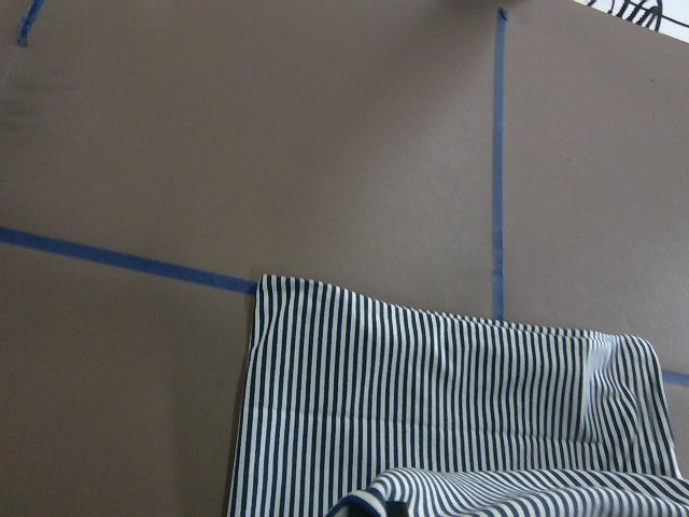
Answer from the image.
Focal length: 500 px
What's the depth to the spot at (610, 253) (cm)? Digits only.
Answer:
44.4
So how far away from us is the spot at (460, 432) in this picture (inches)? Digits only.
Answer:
13.7
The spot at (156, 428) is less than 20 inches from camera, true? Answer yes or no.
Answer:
Yes.
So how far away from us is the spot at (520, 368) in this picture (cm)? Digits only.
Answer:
37.6
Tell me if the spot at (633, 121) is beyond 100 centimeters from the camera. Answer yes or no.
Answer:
No.
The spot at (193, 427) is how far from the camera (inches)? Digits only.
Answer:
12.4
